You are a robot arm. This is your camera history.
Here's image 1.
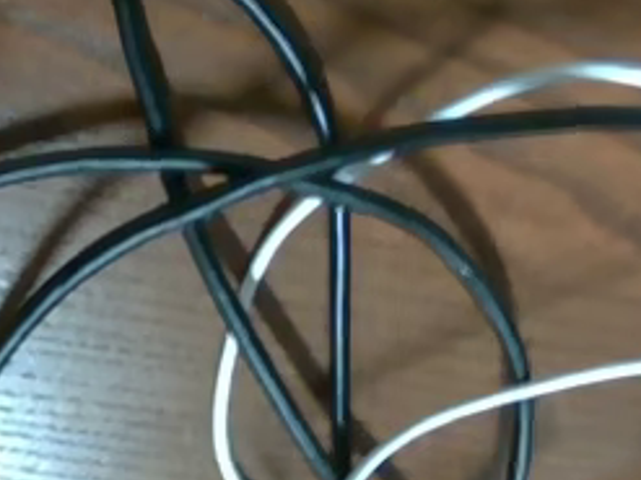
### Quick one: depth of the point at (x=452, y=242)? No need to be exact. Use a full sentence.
In camera coordinates, the point at (x=452, y=242) has a depth of 7 inches.

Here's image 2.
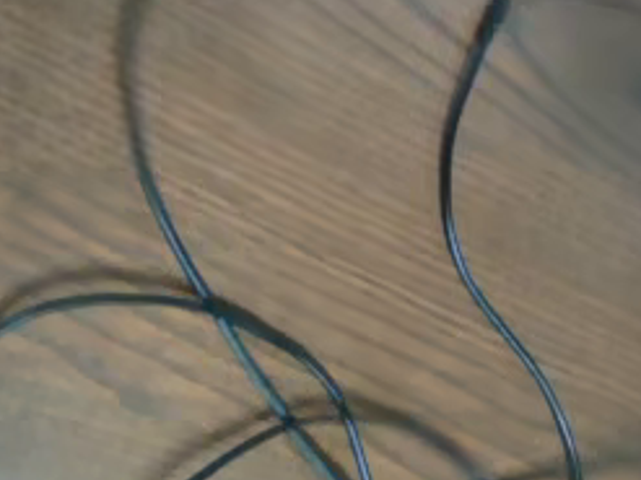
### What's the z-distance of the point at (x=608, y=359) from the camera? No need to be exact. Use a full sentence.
The point at (x=608, y=359) appears at a camera distance of 19 inches.

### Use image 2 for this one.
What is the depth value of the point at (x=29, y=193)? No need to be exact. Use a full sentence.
The range from the camera to the point at (x=29, y=193) is 13 inches.

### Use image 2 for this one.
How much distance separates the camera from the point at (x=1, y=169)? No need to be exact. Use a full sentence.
The point at (x=1, y=169) appears at a camera distance of 13 inches.

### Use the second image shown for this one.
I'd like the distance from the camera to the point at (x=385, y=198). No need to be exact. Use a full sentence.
The camera is separated from the point at (x=385, y=198) by 16 inches.

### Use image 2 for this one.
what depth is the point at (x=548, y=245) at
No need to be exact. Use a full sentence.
The z-distance from the camera to the point at (x=548, y=245) is 18 inches.

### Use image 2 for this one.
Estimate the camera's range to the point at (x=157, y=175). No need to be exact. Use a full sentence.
Along the camera's viewing axis, the point at (x=157, y=175) is 14 inches out.

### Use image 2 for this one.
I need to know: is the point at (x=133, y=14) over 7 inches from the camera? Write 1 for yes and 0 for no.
1

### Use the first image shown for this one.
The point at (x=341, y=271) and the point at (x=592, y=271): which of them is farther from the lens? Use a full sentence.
Looking at the point at (x=341, y=271) and the point at (x=592, y=271), the one further back is the point at (x=592, y=271).

